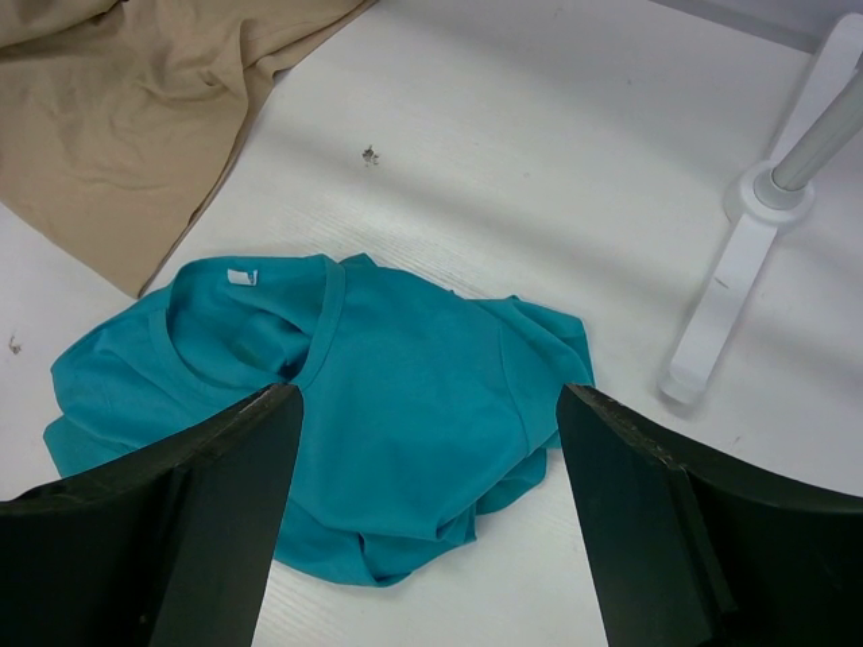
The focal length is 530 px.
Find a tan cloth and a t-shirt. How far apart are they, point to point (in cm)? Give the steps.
Tan cloth: pixel (132, 100), depth ≈ 51.1 cm
T-shirt: pixel (429, 387), depth ≈ 36.4 cm
Difference in the image plane ≈ 38.8 cm
Depth difference = 51.1 - 36.4 = 14.7 cm
Total distance = √(difference in the image plane² + depth difference²) = √(38.8² + 14.7²) = 41.5 cm
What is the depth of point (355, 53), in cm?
51.1
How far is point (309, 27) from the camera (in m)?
0.51
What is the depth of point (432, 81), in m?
0.49
